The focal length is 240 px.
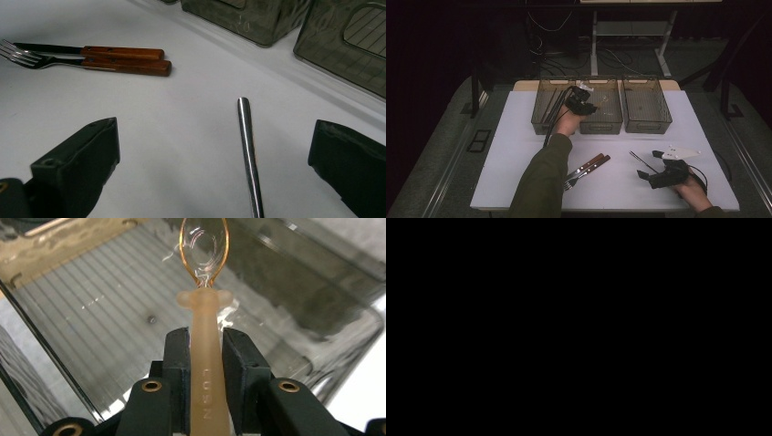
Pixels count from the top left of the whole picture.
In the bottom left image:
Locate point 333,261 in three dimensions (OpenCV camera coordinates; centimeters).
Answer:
(9.5, -4.4, 16.6)

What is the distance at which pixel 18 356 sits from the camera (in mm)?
183

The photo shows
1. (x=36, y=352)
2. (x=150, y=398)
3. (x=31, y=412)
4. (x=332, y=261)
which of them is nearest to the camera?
(x=150, y=398)

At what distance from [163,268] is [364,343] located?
180mm

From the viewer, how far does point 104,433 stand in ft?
0.204

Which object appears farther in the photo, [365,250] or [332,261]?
[365,250]

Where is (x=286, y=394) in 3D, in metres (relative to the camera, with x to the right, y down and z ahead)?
(0.026, 0.019, 0.067)

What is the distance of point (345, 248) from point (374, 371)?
6.13 inches

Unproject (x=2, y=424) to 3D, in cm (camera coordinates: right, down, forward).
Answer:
(-13.3, 6.8, 16.1)

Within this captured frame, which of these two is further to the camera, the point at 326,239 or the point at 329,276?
the point at 326,239

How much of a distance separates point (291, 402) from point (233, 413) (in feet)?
0.073

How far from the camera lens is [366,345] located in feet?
0.432

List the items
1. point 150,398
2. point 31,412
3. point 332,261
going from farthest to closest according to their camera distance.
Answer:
point 332,261 > point 31,412 > point 150,398

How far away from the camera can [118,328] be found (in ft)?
0.692

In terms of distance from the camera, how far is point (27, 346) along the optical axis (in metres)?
0.192

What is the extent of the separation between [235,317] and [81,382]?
143mm

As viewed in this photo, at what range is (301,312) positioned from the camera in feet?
0.678

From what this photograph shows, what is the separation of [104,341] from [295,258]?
0.164m

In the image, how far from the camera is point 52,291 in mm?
225

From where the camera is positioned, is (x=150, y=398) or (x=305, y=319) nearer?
(x=150, y=398)

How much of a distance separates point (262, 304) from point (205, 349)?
0.155 m

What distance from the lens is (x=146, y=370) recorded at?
0.639ft

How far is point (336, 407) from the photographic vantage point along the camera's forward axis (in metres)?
0.193
